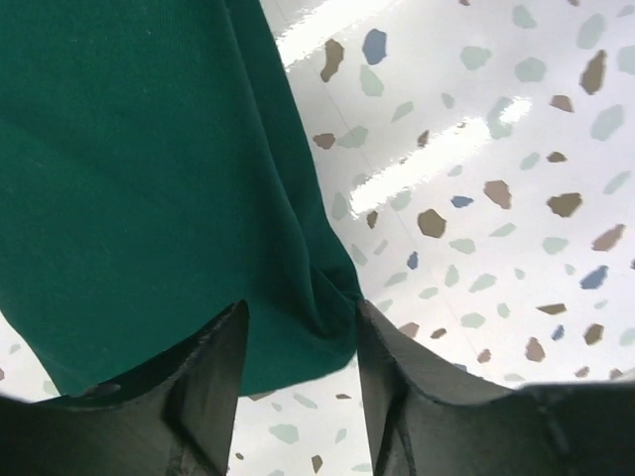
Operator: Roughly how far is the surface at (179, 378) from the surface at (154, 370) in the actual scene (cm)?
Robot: Approximately 1.0 cm
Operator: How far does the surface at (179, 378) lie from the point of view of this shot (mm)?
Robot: Approximately 77 mm
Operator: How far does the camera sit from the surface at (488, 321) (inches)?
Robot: Approximately 9.7 in
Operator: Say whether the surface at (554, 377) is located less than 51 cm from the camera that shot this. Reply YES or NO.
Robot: YES
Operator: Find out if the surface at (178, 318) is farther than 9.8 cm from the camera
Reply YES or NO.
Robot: YES
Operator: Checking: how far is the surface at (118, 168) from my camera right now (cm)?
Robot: Approximately 17.3 cm
